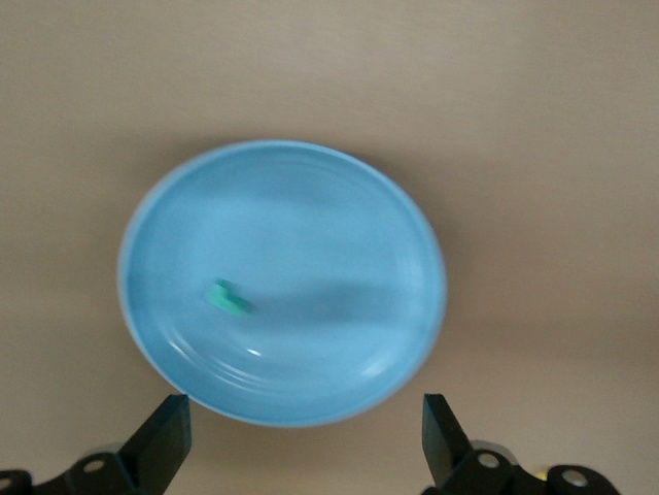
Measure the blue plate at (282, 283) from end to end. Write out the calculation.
Physical size ≈ 19.8 cm
Edge pixels: (118, 283), (445, 283)
Size in pixels = 445 - 118 = 327 px
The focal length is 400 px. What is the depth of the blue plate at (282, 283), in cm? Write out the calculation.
Distance = focal length × physical size / size in pixels = 400 × 19.8 / 327 = 24.2 cm
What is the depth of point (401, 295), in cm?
26.5
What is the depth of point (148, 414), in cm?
30.8
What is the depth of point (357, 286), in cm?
26.6
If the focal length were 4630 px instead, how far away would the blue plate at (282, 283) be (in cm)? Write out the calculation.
Distance = focal length × physical size / size in pixels = 4630 × 19.8 / 327 = 280.3 cm
